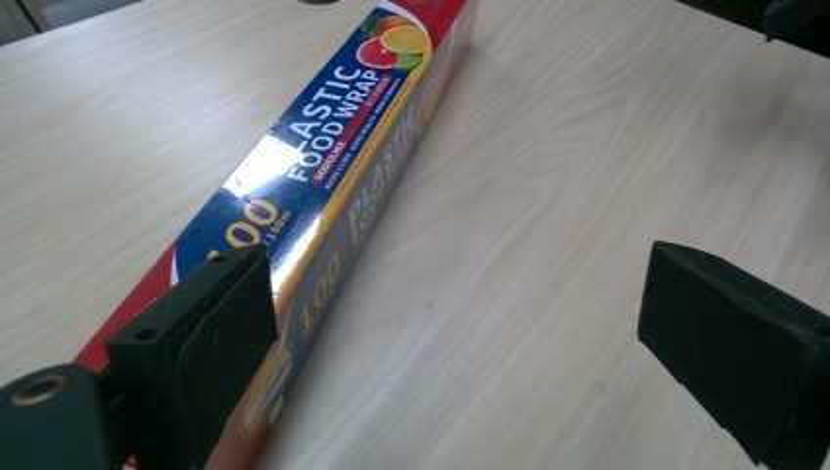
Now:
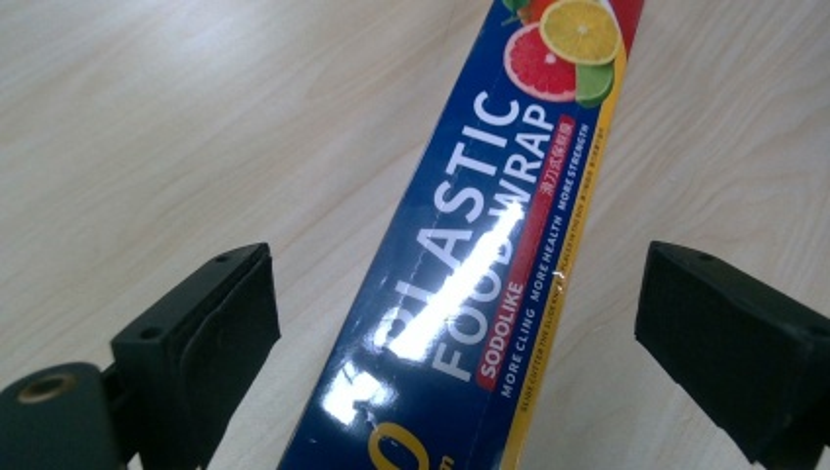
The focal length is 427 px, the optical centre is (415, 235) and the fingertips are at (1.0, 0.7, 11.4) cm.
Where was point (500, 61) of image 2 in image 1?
[354, 53]
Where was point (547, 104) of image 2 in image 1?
[377, 70]
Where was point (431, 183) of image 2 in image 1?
[302, 104]
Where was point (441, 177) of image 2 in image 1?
[309, 101]
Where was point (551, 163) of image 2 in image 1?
[373, 94]
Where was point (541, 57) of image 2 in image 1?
[378, 51]
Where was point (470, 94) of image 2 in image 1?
[333, 67]
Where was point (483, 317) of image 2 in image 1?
[320, 155]
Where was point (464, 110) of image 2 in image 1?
[328, 74]
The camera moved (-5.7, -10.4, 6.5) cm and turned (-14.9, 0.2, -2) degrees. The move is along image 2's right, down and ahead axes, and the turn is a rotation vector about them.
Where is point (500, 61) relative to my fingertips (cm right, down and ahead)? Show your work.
In image 1: (354, 53)
Lens distortion: small
With the camera's turn undone = (354, 53) rotated by (14.9, -0.2, 2) degrees = (352, -101)
Shift in y = -101 - 61 = -162 px
Pixels from centre = -101 - 235 = -336 px
Depth = (focal length · move down - pixels from centre · move ahead) / shift = (427 · (-10.4) - (-336) · 6.5) / (-162) = (-4440.8 - (-2184)) / (-162) = -2256.8 / (-162) = 13.9 cm
Right of the camera = (x - centre x) · depth / focal length = (500 - 415) · 13.9 / 427 = 2.8 cm
Down from the camera = (y - centre y) · depth / focal length = (61 - 235) · 13.9 / 427 = -5.7 cm
Offset = (right, down, depth) - fingertips = (2.8, -5.7, 13.9) - (1.0, 0.7, 11.4) = (1.8, -6.4, 2.5) cm
Would the fingertips close on that exact spot? no
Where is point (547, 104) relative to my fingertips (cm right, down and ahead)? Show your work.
In image 1: (377, 70)
Lens distortion: small
With the camera's turn undone = (377, 70) rotated by (14.9, -0.2, 2) degrees = (378, -77)
Shift in y = -77 - 104 = -181 px
Pixels from centre = -77 - 235 = -312 px
Depth = (focal length · move down - pixels from centre · move ahead) / shift = (427 · (-10.4) - (-312) · 6.5) / (-181) = (-4440.8 - (-2028)) / (-181) = -2412.8 / (-181) = 13.3 cm
Right of the camera = (x - centre x) · depth / focal length = (547 - 415) · 13.3 / 427 = 4.1 cm
Down from the camera = (y - centre y) · depth / focal length = (104 - 235) · 13.3 / 427 = -4.1 cm
Offset = (right, down, depth) - fingertips = (4.1, -4.1, 13.3) - (1.0, 0.7, 11.4) = (3.1, -4.8, 1.9) cm
Would the fingertips close on that exact spot? no
